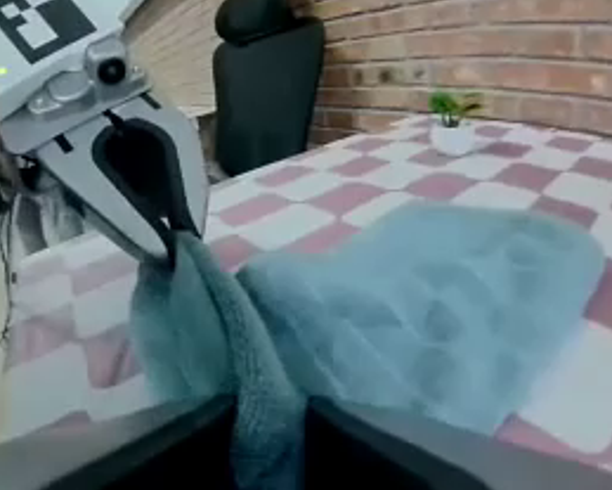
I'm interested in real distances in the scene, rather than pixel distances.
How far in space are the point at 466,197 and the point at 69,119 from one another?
369mm

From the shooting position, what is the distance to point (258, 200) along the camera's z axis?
17.48 inches

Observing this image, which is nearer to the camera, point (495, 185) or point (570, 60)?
point (495, 185)

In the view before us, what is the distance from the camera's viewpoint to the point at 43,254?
39.0cm

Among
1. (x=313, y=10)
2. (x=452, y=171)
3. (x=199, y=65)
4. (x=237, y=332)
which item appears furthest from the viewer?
(x=199, y=65)

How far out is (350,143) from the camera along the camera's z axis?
62.5 cm

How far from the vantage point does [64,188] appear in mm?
172

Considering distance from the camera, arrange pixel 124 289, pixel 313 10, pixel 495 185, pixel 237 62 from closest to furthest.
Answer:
pixel 124 289, pixel 495 185, pixel 313 10, pixel 237 62

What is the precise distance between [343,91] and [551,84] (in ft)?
1.784

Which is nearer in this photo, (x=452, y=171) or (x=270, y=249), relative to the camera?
(x=270, y=249)

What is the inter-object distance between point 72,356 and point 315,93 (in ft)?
2.602

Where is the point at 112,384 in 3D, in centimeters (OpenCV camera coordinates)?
(-12.1, 9.0, 20.0)

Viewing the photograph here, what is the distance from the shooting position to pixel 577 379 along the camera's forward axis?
0.162m

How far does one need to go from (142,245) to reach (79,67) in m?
0.120

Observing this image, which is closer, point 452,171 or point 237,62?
point 452,171

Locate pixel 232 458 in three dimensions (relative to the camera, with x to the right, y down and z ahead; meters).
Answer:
(-0.022, 0.066, 0.099)

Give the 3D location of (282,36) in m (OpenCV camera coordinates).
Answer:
(-0.057, -0.556, 0.864)

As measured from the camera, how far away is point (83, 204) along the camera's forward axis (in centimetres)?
17.3

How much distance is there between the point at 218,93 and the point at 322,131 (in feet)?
1.265

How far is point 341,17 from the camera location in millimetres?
828

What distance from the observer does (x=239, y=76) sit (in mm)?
1023

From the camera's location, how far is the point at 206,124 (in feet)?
5.267

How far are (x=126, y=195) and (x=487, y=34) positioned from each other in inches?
27.51
